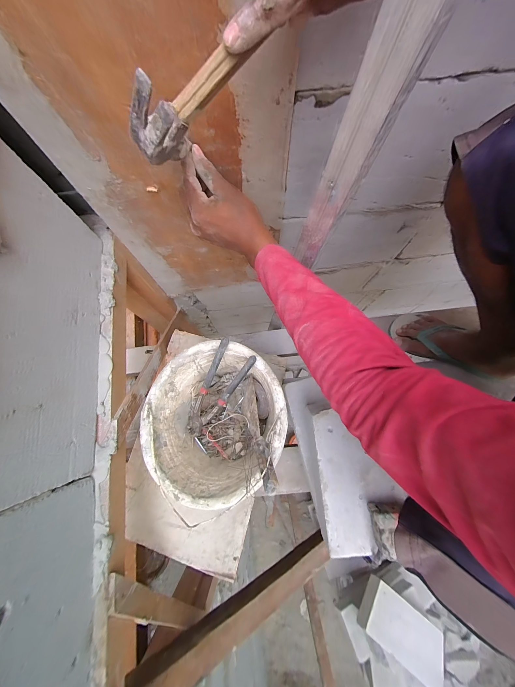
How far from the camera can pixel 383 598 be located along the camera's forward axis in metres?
1.123

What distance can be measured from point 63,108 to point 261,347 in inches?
19.34

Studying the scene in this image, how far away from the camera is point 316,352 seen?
266 mm

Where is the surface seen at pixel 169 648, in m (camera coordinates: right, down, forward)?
(-0.173, 0.599, 0.472)

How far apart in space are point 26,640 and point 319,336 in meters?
0.398

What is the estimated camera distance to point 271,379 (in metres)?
0.398

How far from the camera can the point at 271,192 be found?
0.404 meters

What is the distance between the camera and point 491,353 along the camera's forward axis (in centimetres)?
49.2

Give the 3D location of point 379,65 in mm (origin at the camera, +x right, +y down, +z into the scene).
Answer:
(82, -188, 162)

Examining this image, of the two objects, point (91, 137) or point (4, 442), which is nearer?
point (4, 442)

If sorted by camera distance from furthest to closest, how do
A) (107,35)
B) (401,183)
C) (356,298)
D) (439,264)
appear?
(356,298) > (439,264) > (401,183) > (107,35)

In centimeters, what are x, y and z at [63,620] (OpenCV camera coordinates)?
(-20.8, 29.7, 25.7)

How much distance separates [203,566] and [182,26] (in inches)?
31.23

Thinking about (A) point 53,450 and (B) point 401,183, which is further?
(B) point 401,183

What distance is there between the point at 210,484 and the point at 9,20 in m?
0.563

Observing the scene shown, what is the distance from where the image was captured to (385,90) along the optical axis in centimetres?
17.0

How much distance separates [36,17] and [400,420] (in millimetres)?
454

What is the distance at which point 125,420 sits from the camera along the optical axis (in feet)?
1.253

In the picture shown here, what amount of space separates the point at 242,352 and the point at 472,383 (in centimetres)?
54.8

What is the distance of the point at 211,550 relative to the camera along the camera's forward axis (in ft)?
1.629

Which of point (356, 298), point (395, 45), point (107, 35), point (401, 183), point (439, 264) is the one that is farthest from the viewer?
point (356, 298)

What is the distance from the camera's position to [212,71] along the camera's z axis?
0.620 ft

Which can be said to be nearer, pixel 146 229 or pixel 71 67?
pixel 71 67
